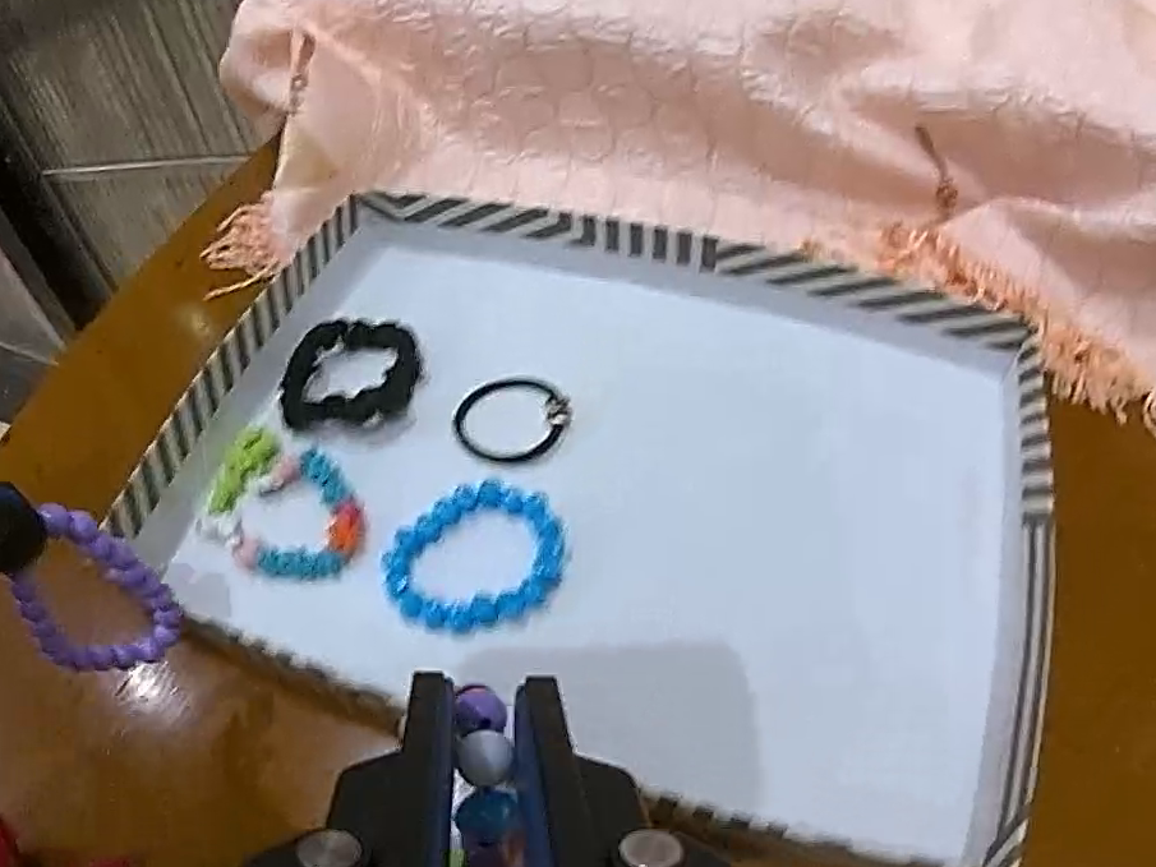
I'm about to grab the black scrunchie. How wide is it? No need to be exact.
6 cm
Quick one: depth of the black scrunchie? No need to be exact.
32 cm
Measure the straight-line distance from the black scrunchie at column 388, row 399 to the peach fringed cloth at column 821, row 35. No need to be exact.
28 cm
